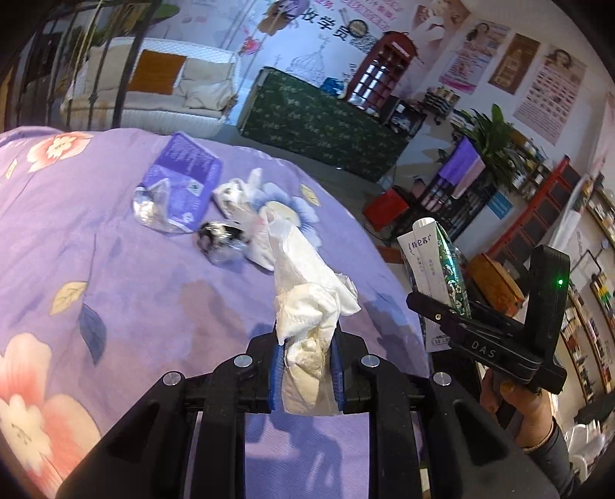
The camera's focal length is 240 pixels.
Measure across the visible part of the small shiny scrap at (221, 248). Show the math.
Actual size ≈ 4.8 cm
Edge pixels: (221, 222), (221, 264)
Apparent size = 264 - 222 = 42 px
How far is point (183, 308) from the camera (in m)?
0.196
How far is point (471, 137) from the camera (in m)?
1.642
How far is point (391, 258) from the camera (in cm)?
180.6
